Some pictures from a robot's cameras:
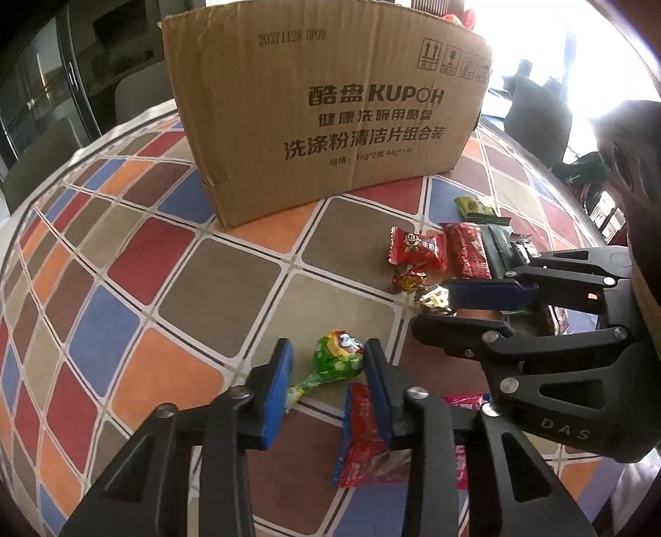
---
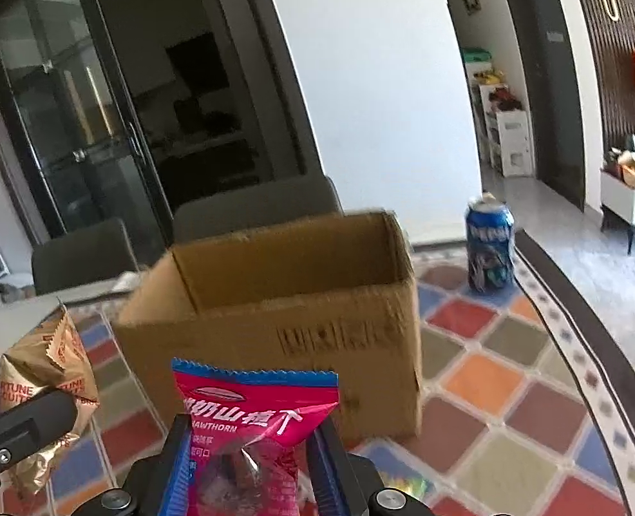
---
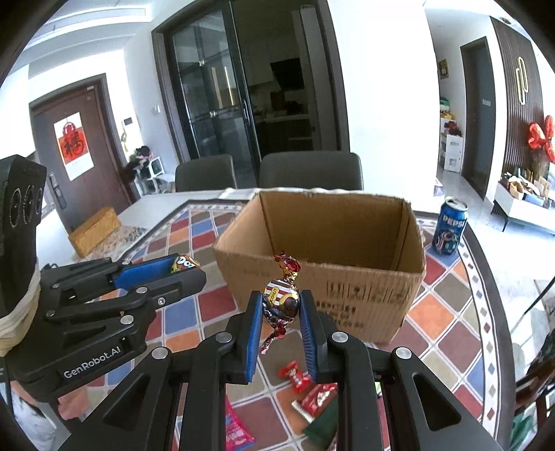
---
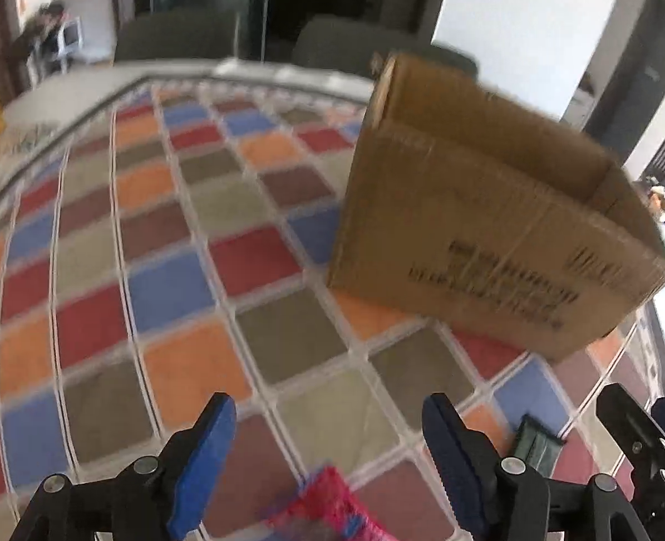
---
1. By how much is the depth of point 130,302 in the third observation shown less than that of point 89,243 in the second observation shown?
863 mm.
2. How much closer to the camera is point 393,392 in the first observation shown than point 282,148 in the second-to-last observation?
3230 mm.
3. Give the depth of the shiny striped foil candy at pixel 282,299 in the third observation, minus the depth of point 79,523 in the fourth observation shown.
60 mm.
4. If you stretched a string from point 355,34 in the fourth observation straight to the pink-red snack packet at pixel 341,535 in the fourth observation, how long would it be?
741 mm.
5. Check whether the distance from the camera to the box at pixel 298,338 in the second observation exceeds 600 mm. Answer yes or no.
No.
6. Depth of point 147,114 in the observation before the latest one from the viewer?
1585 mm.
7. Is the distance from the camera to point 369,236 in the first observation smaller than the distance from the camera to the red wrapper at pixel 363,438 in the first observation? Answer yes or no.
No.
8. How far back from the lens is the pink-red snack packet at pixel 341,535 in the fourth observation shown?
150 mm.
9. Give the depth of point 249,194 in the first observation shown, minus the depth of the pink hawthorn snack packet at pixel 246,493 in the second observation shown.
58 mm.
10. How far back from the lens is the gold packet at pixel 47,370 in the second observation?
120 mm.
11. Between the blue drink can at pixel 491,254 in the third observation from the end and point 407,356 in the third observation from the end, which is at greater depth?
The blue drink can at pixel 491,254 in the third observation from the end.
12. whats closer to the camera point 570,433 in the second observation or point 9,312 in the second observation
Point 570,433 in the second observation.
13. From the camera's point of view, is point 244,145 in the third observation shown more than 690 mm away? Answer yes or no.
Yes.
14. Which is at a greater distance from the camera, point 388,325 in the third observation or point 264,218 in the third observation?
Point 264,218 in the third observation.
